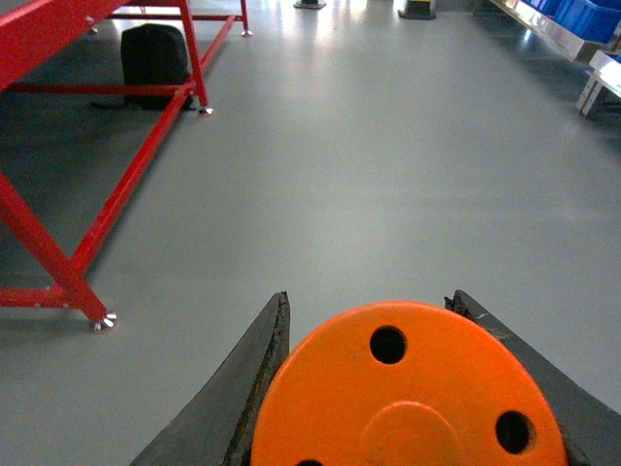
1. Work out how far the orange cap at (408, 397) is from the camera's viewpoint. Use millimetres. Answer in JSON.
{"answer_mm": 61}
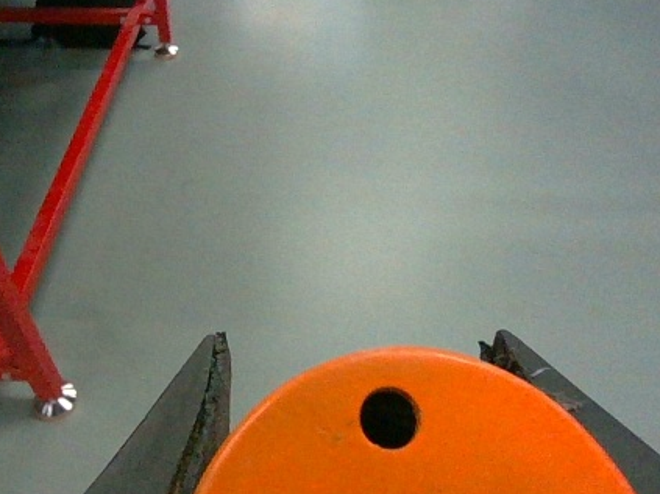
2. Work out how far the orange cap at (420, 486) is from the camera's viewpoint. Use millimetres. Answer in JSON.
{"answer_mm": 62}
